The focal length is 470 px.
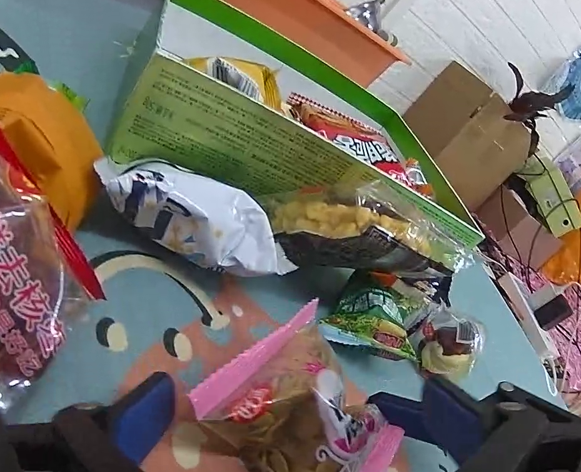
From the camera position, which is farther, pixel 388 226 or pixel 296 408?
pixel 388 226

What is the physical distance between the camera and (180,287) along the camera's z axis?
20.7 centimetres

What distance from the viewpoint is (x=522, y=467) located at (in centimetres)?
6.4

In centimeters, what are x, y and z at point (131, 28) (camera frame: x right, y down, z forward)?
(-15.2, -20.0, 39.4)

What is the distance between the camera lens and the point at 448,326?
0.882 feet

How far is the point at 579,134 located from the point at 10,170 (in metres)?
1.47

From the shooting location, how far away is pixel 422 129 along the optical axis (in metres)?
0.91

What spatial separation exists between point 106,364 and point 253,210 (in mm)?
91

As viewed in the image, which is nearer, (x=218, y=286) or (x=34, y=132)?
(x=34, y=132)

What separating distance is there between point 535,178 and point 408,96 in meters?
0.38

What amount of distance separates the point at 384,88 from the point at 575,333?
76.7 cm

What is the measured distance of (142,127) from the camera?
22.9 centimetres

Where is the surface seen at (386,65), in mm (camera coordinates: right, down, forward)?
(122, -221, 563)

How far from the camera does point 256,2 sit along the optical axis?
46.1 cm

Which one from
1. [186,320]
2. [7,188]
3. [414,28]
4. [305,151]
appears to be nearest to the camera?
[7,188]

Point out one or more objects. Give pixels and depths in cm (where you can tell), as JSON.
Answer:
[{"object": "green cardboard box", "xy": [239, 143], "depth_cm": 24.6}, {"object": "pink-edged clear snack packet", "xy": [308, 425]}]

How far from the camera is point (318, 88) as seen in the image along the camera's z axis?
1.459ft

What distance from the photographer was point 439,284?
0.930 feet
